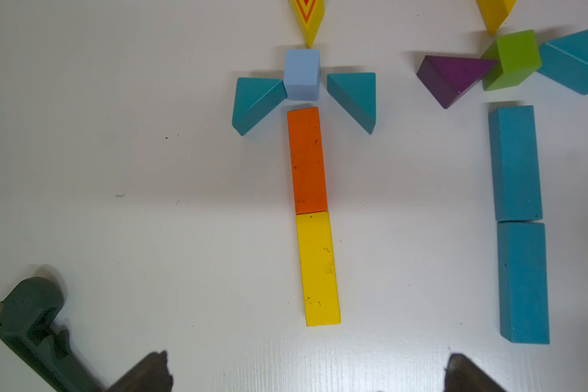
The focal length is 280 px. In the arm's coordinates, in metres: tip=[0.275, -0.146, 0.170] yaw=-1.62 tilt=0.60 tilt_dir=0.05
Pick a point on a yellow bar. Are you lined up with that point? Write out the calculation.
Yellow bar: at (319, 285)
Where the gripper would land, going straight down: (318, 295)
Error right in the picture: about 0.002 m
Error up in the picture: about 0.007 m
Picture right, in the arm's axes = (cos(yaw), sin(yaw)) = (cos(-1.62), sin(-1.62)) = (-0.049, -0.999)
Picture up, in the arm's axes = (-sin(yaw), cos(yaw)) = (0.999, -0.049)
Move = error right * picture right + error up * picture up = 0.002 * (-0.049, -0.999) + 0.007 * (0.999, -0.049) = (0.007, -0.002) m
New position = tip + move = (0.275, -0.146) + (0.007, -0.002) = (0.282, -0.148) m
Length of the move = sqrt(0.007^2 + (-0.002)^2) = 0.007 m
Lined up (within 0.02 m)? 0.007 < 0.02, so yes
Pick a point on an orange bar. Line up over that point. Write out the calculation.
Orange bar: at (303, 119)
Where the gripper would land, going straight down: (318, 295)
Error right in the picture: about -0.012 m
Error up in the picture: about 0.145 m
Picture right, in the arm's axes = (cos(yaw), sin(yaw)) = (cos(-1.62), sin(-1.62)) = (-0.049, -0.999)
Picture up, in the arm's axes = (-sin(yaw), cos(yaw)) = (0.999, -0.049)
Move = error right * picture right + error up * picture up = -0.012 * (-0.049, -0.999) + 0.145 * (0.999, -0.049) = (0.145, 0.005) m
New position = tip + move = (0.275, -0.146) + (0.145, 0.005) = (0.420, -0.141) m
Length of the move = sqrt(0.145^2 + 0.005^2) = 0.145 m
Lined up before moving (within 0.02 m)? 0.145 >= 0.02, so no
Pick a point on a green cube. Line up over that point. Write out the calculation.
Green cube: at (515, 51)
Where the gripper would land, going straight down: (318, 295)
Error right in the picture: about 0.161 m
Error up in the picture: about 0.183 m
Picture right, in the arm's axes = (cos(yaw), sin(yaw)) = (cos(-1.62), sin(-1.62)) = (-0.049, -0.999)
Picture up, in the arm's axes = (-sin(yaw), cos(yaw)) = (0.999, -0.049)
Move = error right * picture right + error up * picture up = 0.161 * (-0.049, -0.999) + 0.183 * (0.999, -0.049) = (0.175, -0.170) m
New position = tip + move = (0.275, -0.146) + (0.175, -0.170) = (0.450, -0.316) m
Length of the move = sqrt(0.175^2 + (-0.170)^2) = 0.244 m
Lined up before moving (within 0.02 m)? 0.244 >= 0.02, so no
